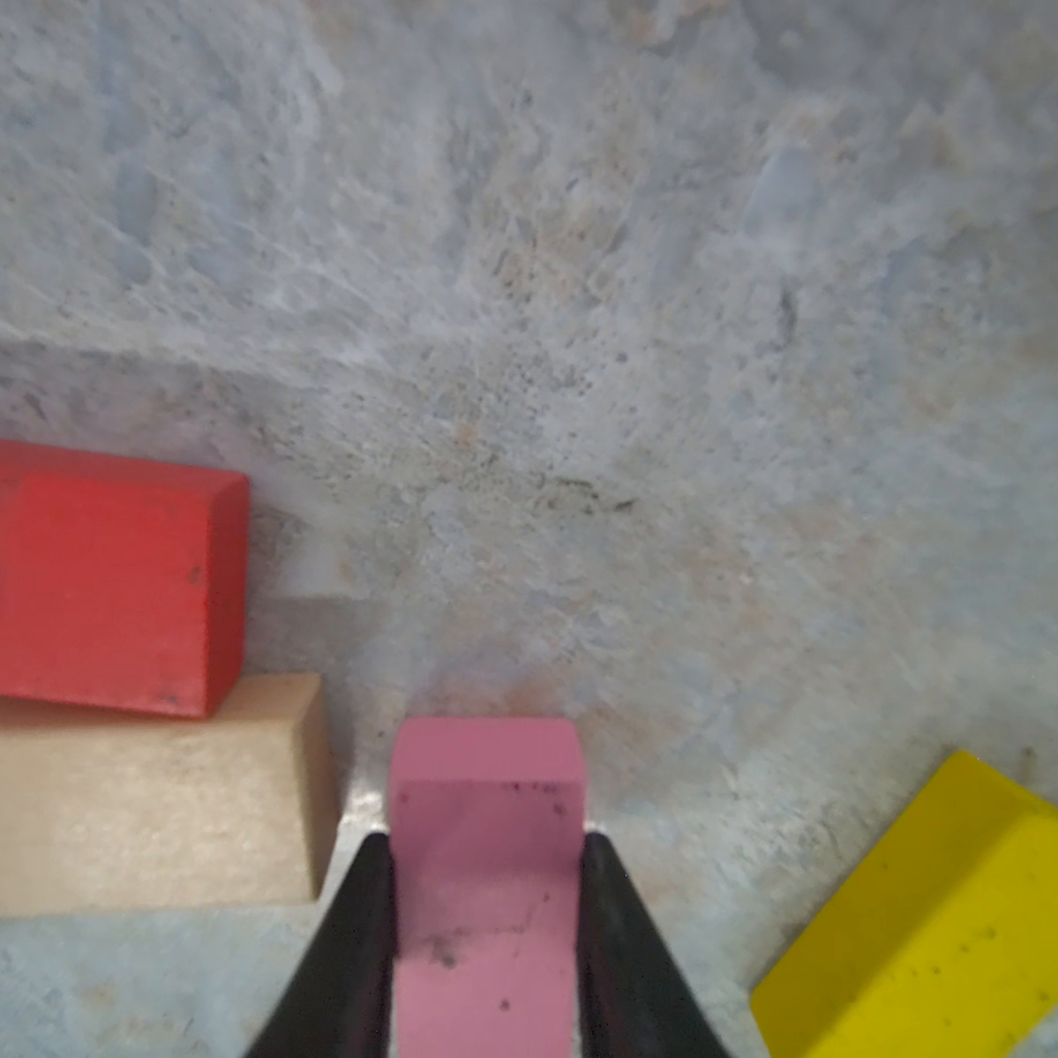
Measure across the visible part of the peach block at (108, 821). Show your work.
Physical size ≈ 3.1 cm
Endpoints: (102, 709), (114, 910)
Size in pixels = sqrt((114 - 102)^2 + (910 - 709)^2) = 201 px
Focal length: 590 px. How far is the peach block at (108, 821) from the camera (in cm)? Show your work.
Depth = focal length * physical size / size in pixels = 590 * 3.1 / 201 = 9.1 cm
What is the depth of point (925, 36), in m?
0.08
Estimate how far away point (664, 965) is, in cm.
6.6
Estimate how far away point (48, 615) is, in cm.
8.0
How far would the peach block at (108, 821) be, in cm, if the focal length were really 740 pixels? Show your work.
Depth = focal length * physical size / size in pixels = 740 * 3.1 / 201 = 11.4 cm
